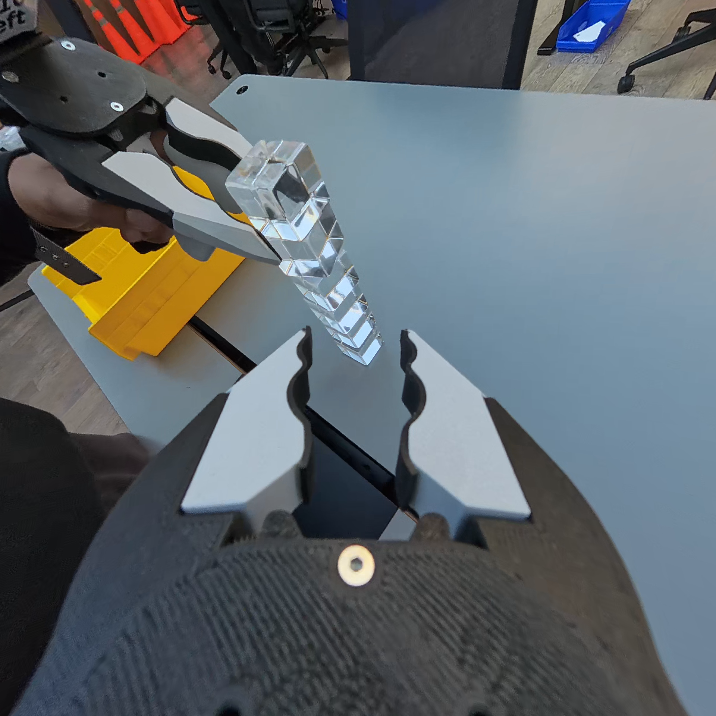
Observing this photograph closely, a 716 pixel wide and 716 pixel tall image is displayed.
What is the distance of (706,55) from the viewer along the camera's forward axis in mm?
1388

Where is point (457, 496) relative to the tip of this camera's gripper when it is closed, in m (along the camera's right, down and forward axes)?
(0.021, 0.044, -0.088)

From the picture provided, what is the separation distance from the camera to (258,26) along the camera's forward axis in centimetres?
218.4

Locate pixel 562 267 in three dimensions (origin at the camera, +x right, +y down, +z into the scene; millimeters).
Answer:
(226, -101, 333)

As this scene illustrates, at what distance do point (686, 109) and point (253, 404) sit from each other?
603 millimetres

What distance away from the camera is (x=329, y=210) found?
19.0cm

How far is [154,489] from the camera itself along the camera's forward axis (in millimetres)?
65

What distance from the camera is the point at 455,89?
1.699 ft

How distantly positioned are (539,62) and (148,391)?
99.55 inches

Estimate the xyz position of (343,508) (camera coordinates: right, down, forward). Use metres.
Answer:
(-0.015, 0.149, 0.296)

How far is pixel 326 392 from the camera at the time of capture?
13.94 inches

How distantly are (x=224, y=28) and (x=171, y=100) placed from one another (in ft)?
11.494

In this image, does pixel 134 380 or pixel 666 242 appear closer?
pixel 666 242

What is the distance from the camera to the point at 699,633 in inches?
7.86

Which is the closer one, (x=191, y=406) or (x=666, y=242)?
(x=666, y=242)

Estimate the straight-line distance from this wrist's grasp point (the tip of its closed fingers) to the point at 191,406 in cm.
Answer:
34.6

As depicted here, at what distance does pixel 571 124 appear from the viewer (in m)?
0.411

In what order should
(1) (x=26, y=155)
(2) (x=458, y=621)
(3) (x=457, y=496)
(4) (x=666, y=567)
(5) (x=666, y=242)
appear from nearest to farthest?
(2) (x=458, y=621) < (3) (x=457, y=496) < (1) (x=26, y=155) < (4) (x=666, y=567) < (5) (x=666, y=242)

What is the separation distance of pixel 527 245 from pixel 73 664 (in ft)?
1.421

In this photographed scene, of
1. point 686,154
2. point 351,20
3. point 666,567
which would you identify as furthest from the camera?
point 351,20

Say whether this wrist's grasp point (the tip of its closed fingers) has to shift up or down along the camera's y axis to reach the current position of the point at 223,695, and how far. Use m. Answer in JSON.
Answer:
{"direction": "down", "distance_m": 0.057}

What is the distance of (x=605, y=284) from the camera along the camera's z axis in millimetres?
311

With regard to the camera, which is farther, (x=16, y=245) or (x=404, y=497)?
(x=16, y=245)

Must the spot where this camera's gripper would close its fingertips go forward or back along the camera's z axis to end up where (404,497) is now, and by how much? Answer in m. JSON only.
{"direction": "back", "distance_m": 0.075}

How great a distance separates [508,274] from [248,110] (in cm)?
75.5

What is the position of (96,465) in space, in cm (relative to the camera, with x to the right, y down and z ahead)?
(-28.1, 11.5, 32.2)

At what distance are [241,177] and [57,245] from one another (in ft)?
0.679
